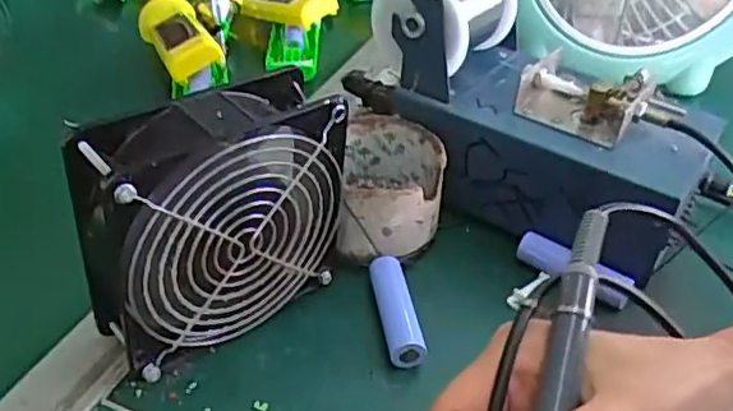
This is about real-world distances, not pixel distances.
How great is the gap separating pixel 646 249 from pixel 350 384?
0.179m

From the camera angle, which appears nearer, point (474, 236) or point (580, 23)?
point (474, 236)

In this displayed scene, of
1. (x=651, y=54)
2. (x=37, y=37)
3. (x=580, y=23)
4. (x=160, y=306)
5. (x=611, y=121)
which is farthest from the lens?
(x=37, y=37)

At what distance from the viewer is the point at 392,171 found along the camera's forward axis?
460mm

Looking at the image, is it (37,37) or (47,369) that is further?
(37,37)

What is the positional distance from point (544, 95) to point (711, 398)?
232mm

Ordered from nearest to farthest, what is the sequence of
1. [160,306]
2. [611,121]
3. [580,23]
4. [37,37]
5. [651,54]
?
1. [160,306]
2. [611,121]
3. [651,54]
4. [580,23]
5. [37,37]

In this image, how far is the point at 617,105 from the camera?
42.5 cm

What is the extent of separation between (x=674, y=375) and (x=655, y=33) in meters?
0.494

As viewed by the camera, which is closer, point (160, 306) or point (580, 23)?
point (160, 306)

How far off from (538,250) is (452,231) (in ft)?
0.178

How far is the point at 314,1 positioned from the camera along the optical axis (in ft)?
2.004

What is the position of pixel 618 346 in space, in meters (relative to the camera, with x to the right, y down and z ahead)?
(0.092, 0.051, 0.264)

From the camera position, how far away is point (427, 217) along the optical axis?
15.97 inches

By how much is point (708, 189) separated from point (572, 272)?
0.719 ft

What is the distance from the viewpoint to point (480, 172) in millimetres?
434

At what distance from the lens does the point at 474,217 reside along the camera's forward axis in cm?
44.9

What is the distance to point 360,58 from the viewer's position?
24.06 inches

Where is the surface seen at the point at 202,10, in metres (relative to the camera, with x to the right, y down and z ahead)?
(-0.147, -0.174, 0.646)

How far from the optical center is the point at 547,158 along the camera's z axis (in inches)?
15.70

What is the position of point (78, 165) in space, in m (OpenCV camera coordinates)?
(-0.116, -0.016, 0.292)

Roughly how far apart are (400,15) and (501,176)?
0.111 meters

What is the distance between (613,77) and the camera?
0.587m
